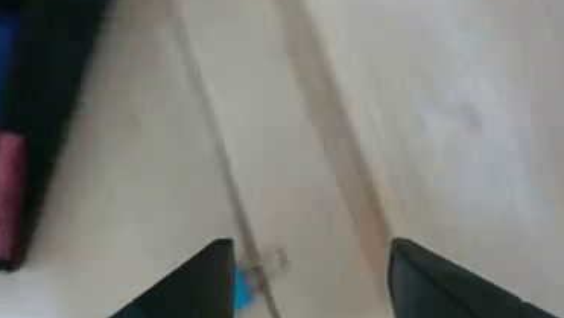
### Is it more than 300 mm from the camera to the small clip at (262, 265)? Answer yes or no.
no

### Find out if the surface at (198, 61) is farther than 100 mm from the camera
Answer yes or no.
yes

### What's the as-the-crow-flies distance from the surface at (364, 5) to the small clip at (262, 265) in millimeters? Number only.
93

### Camera-to-surface at (339, 90) range in millimeters? Number only.
163

### I'd like to know the distance between the surface at (198, 61) and the surface at (35, 79). Measure in millimeters. Number only.
54

### dist the surface at (320, 277) to the surface at (532, 113) in millimeters? Number only.
83

